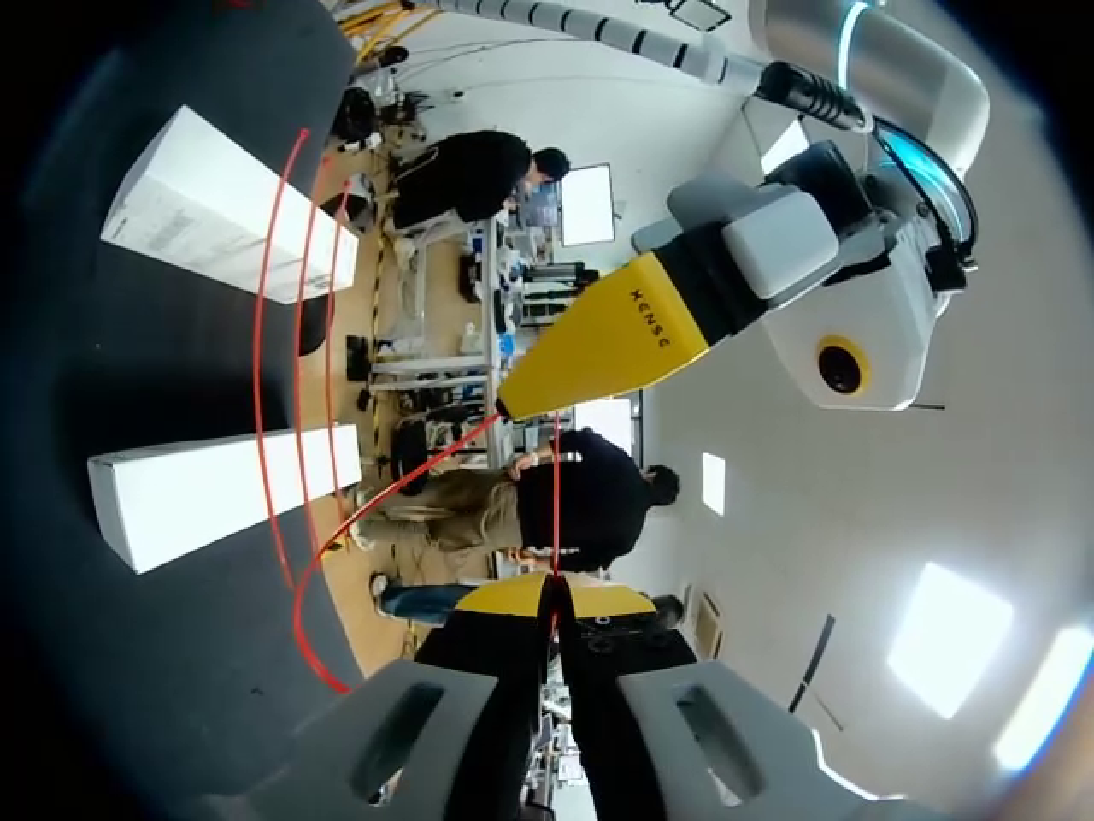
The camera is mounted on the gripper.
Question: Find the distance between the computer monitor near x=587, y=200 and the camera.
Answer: 208 cm.

